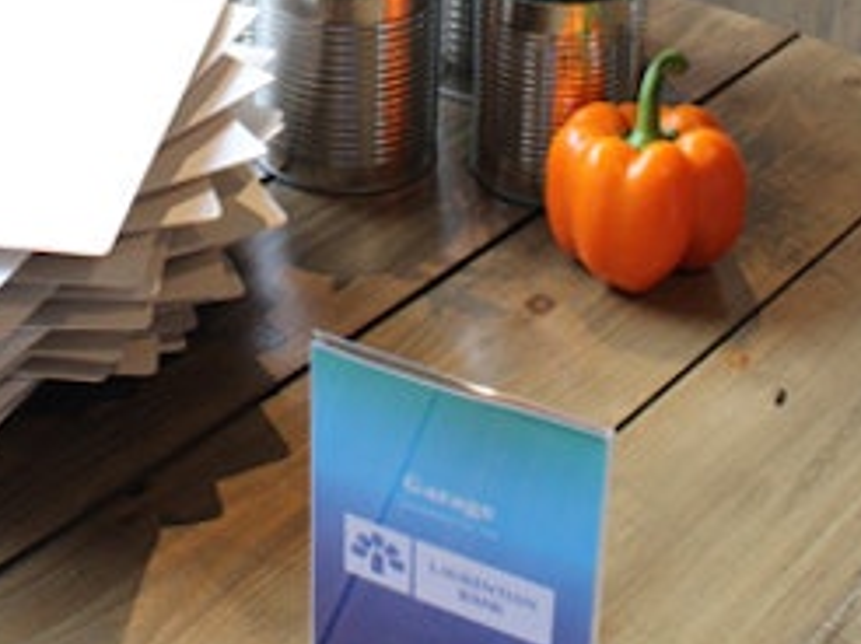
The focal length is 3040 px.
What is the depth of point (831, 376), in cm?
147.4
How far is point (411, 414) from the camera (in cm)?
124.5
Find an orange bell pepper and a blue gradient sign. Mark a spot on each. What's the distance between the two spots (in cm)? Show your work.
Orange bell pepper: pixel (645, 187), depth: about 150.3 cm
Blue gradient sign: pixel (456, 565), depth: about 125.4 cm
Gap across the image: about 17.8 cm
Depth gap = 150.3 - 125.4 = 24.9 cm
Total distance = sqrt(gap across the image^2 + depth gap^2) = sqrt(17.8^2 + 24.9^2) = 30.6 cm
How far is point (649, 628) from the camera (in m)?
1.331
